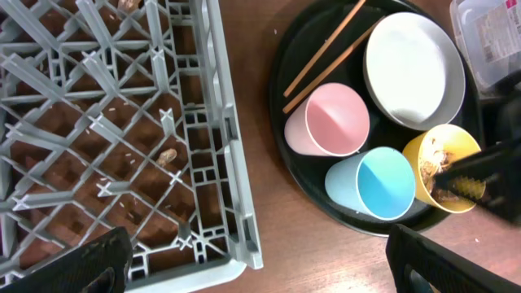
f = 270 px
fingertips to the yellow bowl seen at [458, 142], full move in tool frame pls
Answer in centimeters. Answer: 28.6 cm to the right, 8.8 cm down, 27.4 cm forward.
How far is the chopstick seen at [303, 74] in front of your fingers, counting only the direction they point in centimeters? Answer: 30.2 cm.
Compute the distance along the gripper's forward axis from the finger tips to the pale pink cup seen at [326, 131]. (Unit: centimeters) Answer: 22.4 cm.
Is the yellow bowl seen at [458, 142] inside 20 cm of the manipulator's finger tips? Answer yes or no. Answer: No.
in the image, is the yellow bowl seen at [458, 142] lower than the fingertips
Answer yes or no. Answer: No.
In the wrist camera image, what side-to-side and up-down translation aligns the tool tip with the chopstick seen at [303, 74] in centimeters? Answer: 5.8 cm to the right, 0.2 cm up.
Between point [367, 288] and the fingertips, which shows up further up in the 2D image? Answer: The fingertips.
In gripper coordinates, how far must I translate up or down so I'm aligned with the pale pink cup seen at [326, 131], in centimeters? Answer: 5.1 cm down.
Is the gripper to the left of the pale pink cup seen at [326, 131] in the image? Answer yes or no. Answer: Yes.
